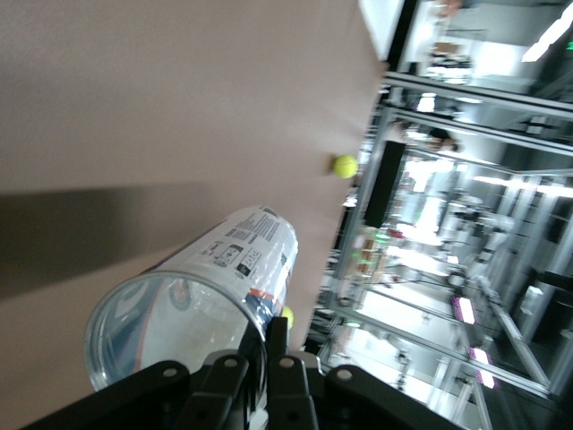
the spot at pixel (429, 89) to the spot at pixel (297, 396) depth separation (centimetres): 110.5
spatial distance the spot at pixel (429, 89) to the spot at pixel (259, 370) (centimetres): 128.3
point-to-point distance the spot at pixel (95, 250)–the spot at pixel (267, 117) (centimetres): 32.1
the spot at pixel (311, 122) vs the spot at pixel (95, 250) farther: spot at pixel (311, 122)
depth reading for the spot at pixel (259, 370) (centimetres): 13.6
